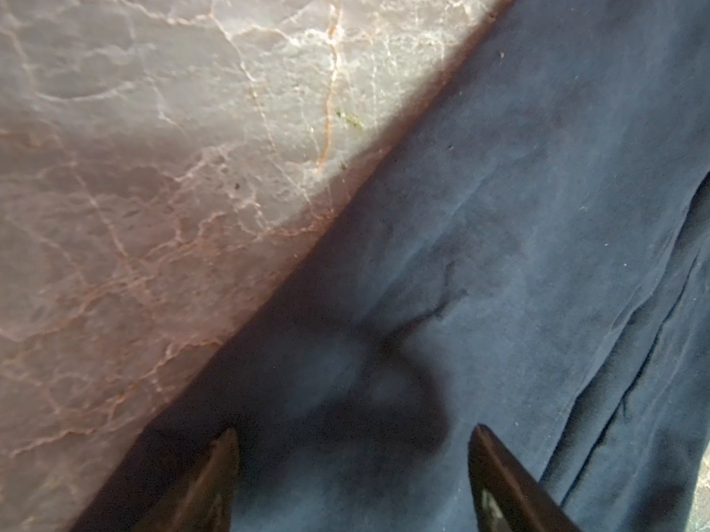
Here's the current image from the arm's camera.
> I need the approach-axis distance from the fingertips to the navy cloth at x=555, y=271. Reply in plain English.
It's 0.052 metres.
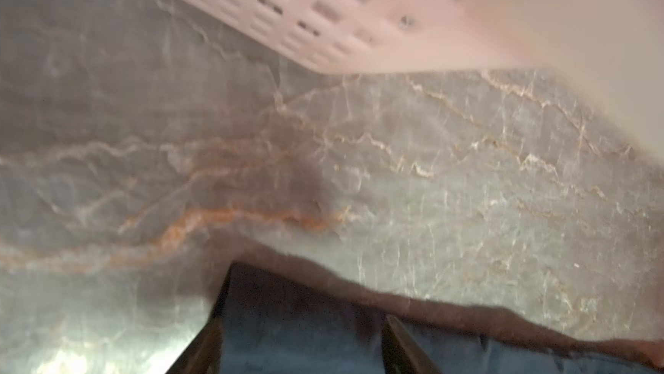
> I need the approach-axis distance from the fingertips to the navy cloth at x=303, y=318. Reply in plain English.
It's 0.022 metres.
